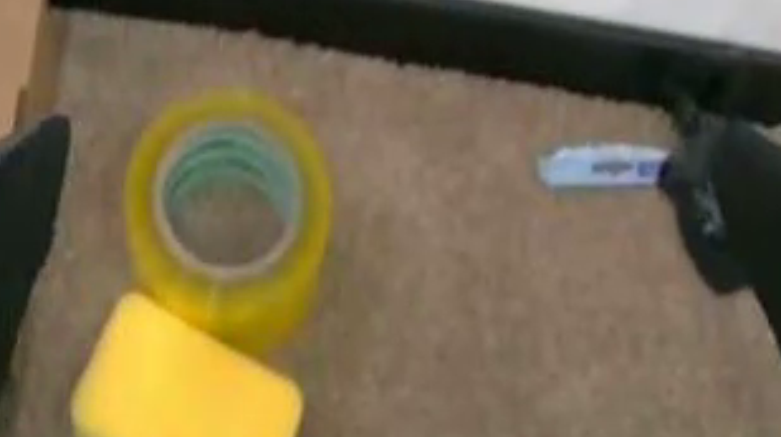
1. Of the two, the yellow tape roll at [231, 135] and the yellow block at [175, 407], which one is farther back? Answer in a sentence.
The yellow tape roll lies farther out.
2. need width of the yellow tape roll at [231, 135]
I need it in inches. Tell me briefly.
4.7 in wide.
